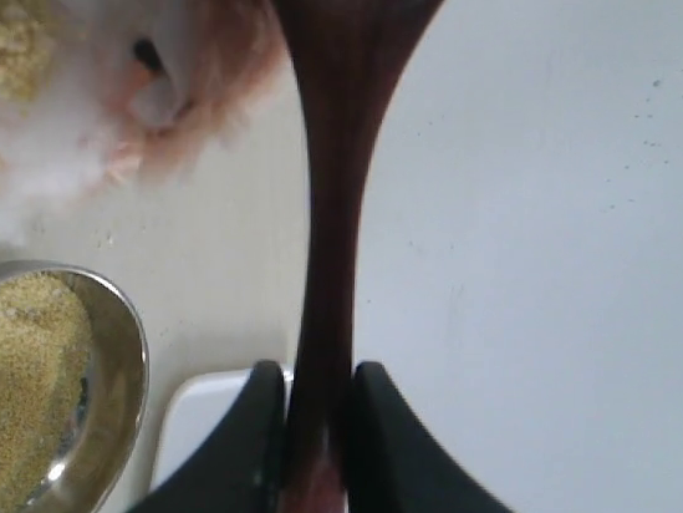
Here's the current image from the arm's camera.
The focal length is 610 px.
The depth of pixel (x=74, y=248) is 346 mm.
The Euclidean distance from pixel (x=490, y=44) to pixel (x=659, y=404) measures 308 mm.
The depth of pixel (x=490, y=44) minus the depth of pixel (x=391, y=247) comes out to -98 mm.
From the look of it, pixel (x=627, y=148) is 444 mm from the camera.
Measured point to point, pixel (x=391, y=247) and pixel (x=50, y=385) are 329 mm apart.
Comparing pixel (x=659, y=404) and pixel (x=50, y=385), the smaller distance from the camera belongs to pixel (x=50, y=385).
